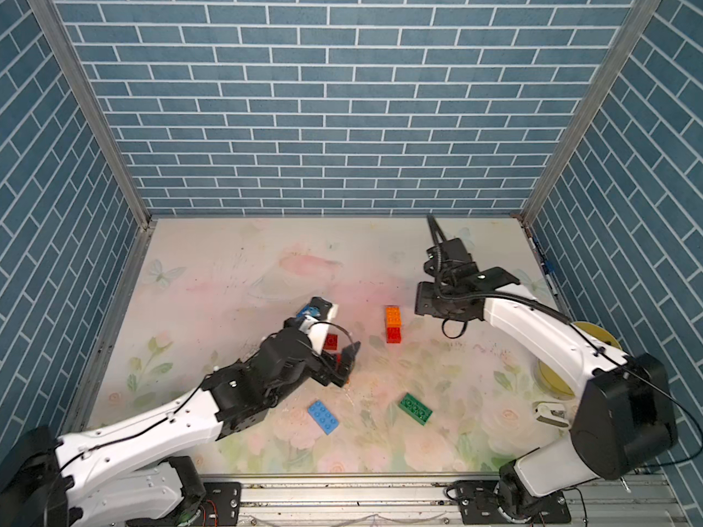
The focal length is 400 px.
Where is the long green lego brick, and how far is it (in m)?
(422, 413), 0.851 m
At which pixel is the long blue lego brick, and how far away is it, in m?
(318, 410), 0.853 m
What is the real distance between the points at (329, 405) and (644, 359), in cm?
58.1
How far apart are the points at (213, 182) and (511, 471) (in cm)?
99.0
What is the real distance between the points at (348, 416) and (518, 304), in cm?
45.6
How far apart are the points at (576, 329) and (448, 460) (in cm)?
43.7
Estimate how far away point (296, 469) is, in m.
0.796
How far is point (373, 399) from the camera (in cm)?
88.4
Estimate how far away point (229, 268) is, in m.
1.114
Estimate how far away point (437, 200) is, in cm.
122.7
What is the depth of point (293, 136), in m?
1.051
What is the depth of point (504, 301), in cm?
57.9
